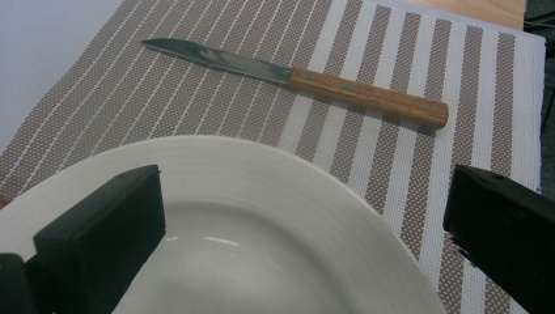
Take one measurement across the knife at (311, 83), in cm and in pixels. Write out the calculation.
Real size ~ 20.5 cm
Endpoints: (143, 41), (447, 117)
Size in the image = sqrt((447 - 143)**2 + (117 - 41)**2) = 313 px
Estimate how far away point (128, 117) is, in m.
0.176
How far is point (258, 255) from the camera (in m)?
0.133
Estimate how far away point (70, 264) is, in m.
0.054
